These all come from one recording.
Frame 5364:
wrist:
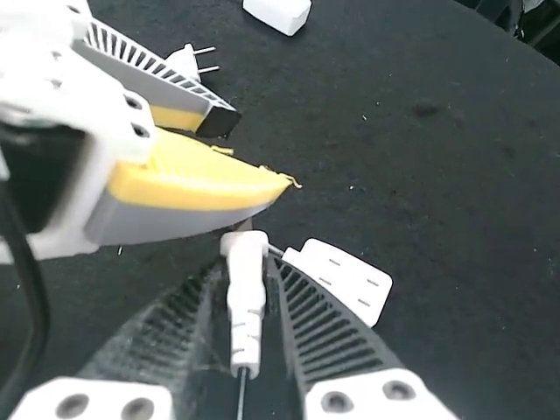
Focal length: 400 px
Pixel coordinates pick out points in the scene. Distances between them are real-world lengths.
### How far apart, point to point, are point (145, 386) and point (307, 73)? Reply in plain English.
Going straight from point (145, 386) to point (307, 73) covers 27 cm.

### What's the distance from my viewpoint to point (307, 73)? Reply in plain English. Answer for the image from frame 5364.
The camera is separated from point (307, 73) by 30 cm.

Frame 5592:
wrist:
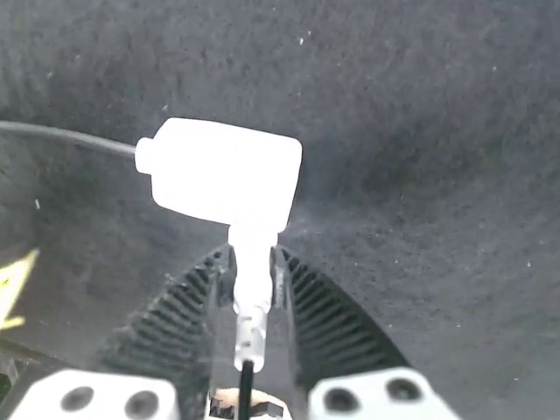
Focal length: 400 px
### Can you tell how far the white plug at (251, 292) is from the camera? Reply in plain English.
Measured from the camera, the white plug at (251, 292) is 12 cm away.

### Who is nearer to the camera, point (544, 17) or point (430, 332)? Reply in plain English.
Of point (544, 17) and point (430, 332), the one in front from the camera's view is point (544, 17).

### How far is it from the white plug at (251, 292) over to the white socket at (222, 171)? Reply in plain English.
The real-world distance between the white plug at (251, 292) and the white socket at (222, 171) is approximately 4 cm.

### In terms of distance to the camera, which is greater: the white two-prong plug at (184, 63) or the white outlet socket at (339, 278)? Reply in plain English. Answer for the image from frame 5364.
Seen from the camera, of the white two-prong plug at (184, 63) and the white outlet socket at (339, 278) the further one is the white two-prong plug.

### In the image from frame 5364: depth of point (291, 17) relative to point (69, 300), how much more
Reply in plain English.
The difference in camera distance, point (291, 17) minus point (69, 300), is 11 cm.

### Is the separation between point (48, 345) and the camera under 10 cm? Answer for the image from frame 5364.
No.

